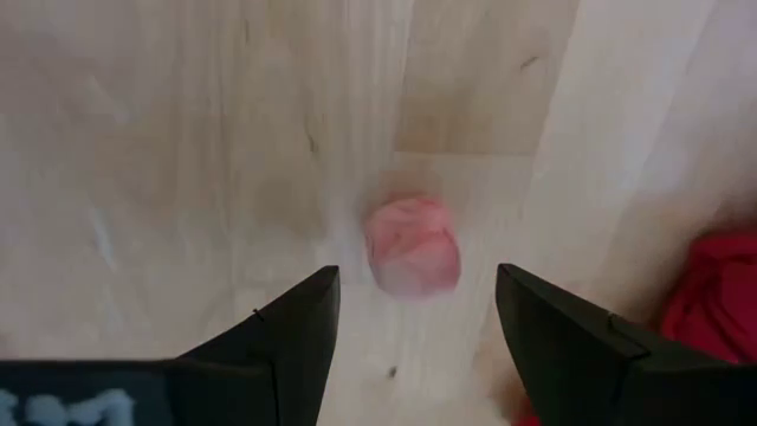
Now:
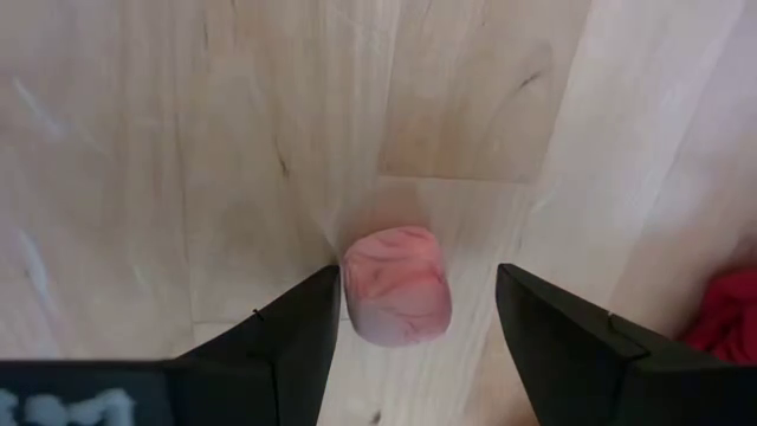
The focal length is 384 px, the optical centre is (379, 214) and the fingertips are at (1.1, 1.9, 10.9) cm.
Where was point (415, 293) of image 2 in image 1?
[429, 252]
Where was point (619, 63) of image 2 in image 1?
[607, 47]
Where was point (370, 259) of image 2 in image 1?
[390, 224]
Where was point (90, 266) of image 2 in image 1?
[145, 236]
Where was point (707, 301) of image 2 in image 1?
[690, 261]
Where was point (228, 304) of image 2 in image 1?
[264, 269]
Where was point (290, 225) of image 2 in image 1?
[317, 197]
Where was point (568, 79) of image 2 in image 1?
[562, 63]
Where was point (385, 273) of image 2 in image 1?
[403, 236]
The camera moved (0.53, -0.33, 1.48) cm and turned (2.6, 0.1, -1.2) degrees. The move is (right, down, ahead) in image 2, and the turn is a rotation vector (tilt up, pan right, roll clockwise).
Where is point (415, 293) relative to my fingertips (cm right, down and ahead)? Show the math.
Match in image 1: (429, 252)
Lens distortion: small
With the camera's turn undone = (429, 252) rotated by (-2.6, -0.1, 1.2) degrees = (428, 271)
Shift in y = 271 − 293 = -22 px
Pixels from centre = 271 − 214 = 57 px
Depth = (focal length × move down − pixels from centre × move ahead) / shift = (384 × (-0.33) − 57 × 1.48) / (-22) = (-126.72 − 84.36) / (-22) = -211.08 / (-22) = 9.6 cm
Right of the camera = (x − centre x) × depth / focal length = (415 − 379) × 9.6 / 384 = 0.9 cm
Down from the camera = (y − centre y) × depth / focal length = (293 − 214) × 9.6 / 384 = 2.0 cm
Offset = (right, down, depth) − fingertips = (0.9, 2.0, 9.6) − (1.1, 1.9, 10.9) = (-0.2, 0.1, -1.3) cm
Between the fingers? yes
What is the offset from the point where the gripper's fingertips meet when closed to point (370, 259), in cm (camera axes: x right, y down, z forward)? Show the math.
Match in image 1: (390, 224)
Lens distortion: small
With the camera's turn undone = (390, 224) rotated by (-2.6, -0.1, 1.2) degrees = (389, 242)
Shift in x = 389 − 370 = 19 px
Pixels from centre = 389 − 379 = 10 px
Depth = (focal length × move right − pixels from centre × move ahead) / shift = (384 × 0.53 − 10 × 1.48) / 19 = (203.52 − 14.8) / 19 = 188.72 / 19 = 9.9 cm
Right of the camera = (x − centre x) × depth / focal length = (370 − 379) × 9.9 / 384 = -0.2 cm
Down from the camera = (y − centre y) × depth / focal length = (259 − 214) × 9.9 / 384 = 1.2 cm
Offset = (right, down, depth) − fingertips = (-0.2, 1.2, 9.9) − (1.1, 1.9, 10.9) = (-1.3, -0.7, -1.0) cm
Between the fingers? yes
